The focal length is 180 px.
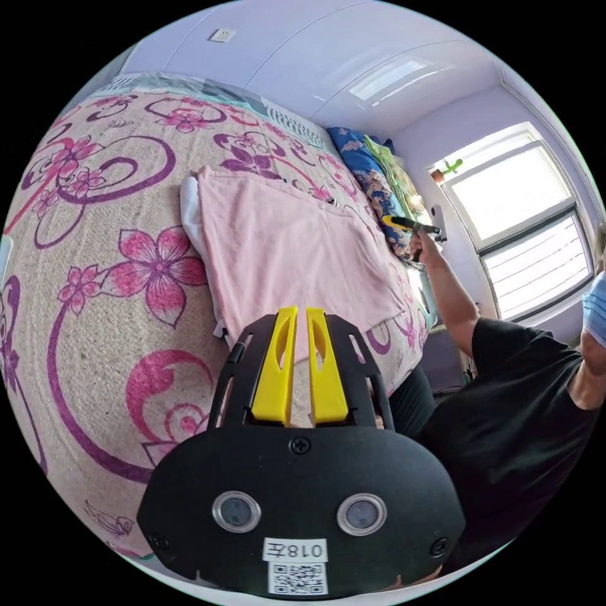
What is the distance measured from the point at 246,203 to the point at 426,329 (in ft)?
2.902

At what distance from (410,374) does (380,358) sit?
0.970ft

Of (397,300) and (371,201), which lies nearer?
(397,300)

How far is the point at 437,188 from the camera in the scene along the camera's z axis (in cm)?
96.1

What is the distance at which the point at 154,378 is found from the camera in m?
0.120

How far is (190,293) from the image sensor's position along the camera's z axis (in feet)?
0.567

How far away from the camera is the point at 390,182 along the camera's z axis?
0.797 metres

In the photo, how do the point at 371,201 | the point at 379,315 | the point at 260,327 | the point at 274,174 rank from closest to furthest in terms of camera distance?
the point at 260,327 < the point at 274,174 < the point at 379,315 < the point at 371,201

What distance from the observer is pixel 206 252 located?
19.5cm

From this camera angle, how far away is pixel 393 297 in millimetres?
549

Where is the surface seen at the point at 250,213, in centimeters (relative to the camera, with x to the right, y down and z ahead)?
(-9.0, -15.8, 26.3)

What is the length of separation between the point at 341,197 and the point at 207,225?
1.740 ft

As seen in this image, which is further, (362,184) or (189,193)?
(362,184)

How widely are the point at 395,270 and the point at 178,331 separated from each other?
0.773 meters

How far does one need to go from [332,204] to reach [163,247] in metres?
0.444

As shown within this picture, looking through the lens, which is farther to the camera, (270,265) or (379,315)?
(379,315)

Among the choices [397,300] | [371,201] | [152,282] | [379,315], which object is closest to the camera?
[152,282]

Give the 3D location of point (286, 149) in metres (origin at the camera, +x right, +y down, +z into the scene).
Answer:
(-0.060, -0.513, 0.438)

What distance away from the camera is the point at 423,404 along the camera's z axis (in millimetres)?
437

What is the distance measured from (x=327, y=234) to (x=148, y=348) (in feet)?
1.308

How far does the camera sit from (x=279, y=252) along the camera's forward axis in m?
0.278

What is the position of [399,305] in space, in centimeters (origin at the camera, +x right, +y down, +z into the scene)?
(32.6, -0.8, 56.1)

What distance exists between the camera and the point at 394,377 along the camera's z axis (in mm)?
419
